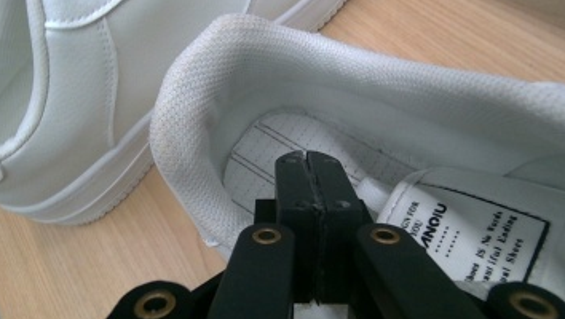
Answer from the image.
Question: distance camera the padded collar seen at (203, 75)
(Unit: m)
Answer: It's about 0.092 metres away.

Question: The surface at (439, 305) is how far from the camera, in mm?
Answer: Looks like 54 millimetres.

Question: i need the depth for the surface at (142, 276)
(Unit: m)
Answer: Close to 0.187 metres.

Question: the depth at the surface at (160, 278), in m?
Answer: Close to 0.185 metres.

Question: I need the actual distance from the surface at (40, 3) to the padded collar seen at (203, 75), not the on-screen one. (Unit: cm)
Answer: About 7.8 centimetres.

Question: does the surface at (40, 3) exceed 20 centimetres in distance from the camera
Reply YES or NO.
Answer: NO

